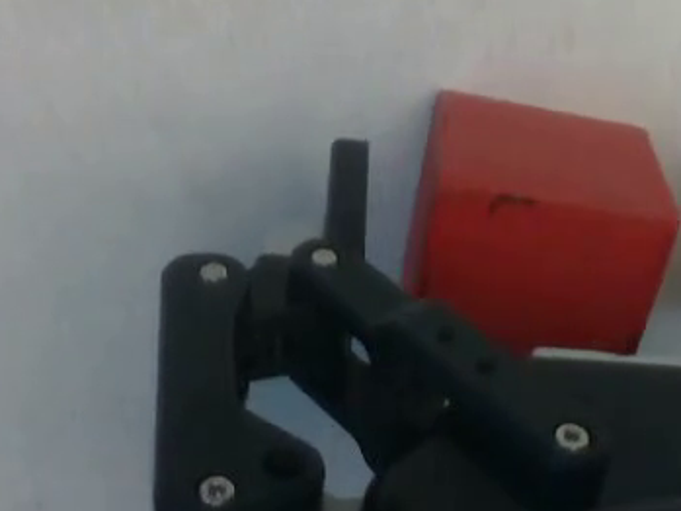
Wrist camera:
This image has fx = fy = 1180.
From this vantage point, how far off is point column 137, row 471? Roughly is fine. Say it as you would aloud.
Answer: three hundred thirty-two millimetres
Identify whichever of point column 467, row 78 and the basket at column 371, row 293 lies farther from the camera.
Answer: not in frame
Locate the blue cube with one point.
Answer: no blue cube in view
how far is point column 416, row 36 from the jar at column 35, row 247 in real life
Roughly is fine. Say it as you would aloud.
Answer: not in the image
